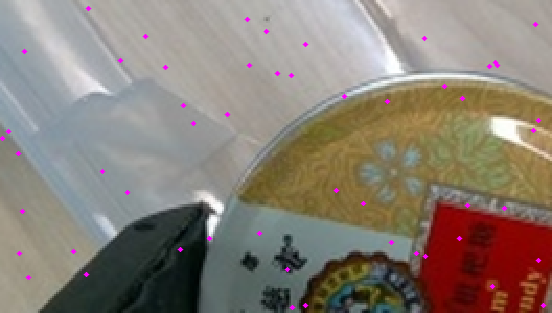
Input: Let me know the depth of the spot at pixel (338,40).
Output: It's roughly 21.5 centimeters from the lens.
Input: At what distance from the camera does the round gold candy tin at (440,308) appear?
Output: Roughly 8.1 centimeters.
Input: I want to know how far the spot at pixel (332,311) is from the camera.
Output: Looks like 8.4 centimeters.
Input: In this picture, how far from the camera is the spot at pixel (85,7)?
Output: The spot at pixel (85,7) sits about 22.6 centimeters away.
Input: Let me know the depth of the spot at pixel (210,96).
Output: Its depth is about 21.9 centimeters.
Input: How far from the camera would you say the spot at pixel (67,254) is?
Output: 22.2 centimeters or so.
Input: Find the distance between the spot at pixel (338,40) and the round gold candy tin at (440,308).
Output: Somewhere around 14.6 centimeters.
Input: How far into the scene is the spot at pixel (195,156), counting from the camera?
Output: The camera is 21.9 centimeters from the spot at pixel (195,156).
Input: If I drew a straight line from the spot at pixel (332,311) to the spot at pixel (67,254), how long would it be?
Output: Roughly 15.7 centimeters in a straight line.
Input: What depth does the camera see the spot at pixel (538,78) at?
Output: Around 20.6 centimeters.
